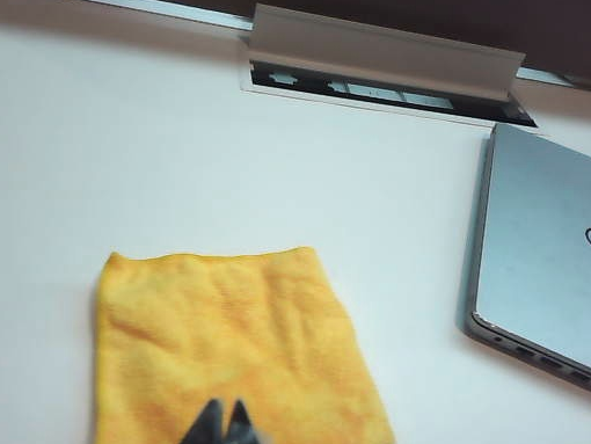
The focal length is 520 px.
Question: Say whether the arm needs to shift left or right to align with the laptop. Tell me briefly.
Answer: Measured against the claw, the laptop lies right.

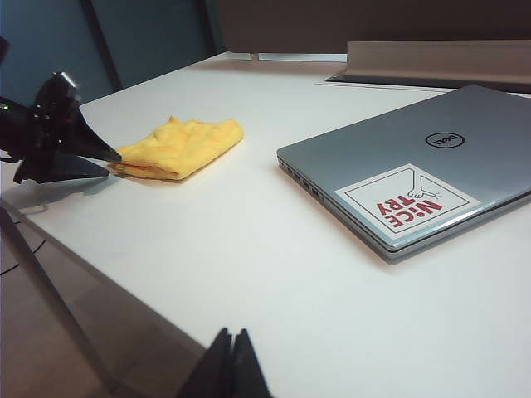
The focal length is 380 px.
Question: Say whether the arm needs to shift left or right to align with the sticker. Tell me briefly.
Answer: Measured against the claw, the sticker lies right.

